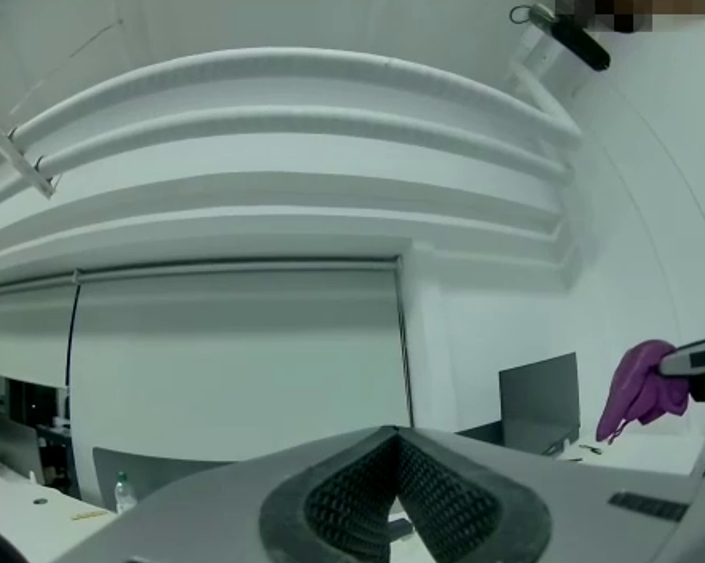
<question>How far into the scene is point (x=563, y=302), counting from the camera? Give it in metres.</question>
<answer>1.046 m</answer>
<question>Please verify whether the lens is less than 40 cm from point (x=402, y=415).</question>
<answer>No</answer>
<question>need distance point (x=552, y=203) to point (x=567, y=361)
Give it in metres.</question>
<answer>0.992 m</answer>
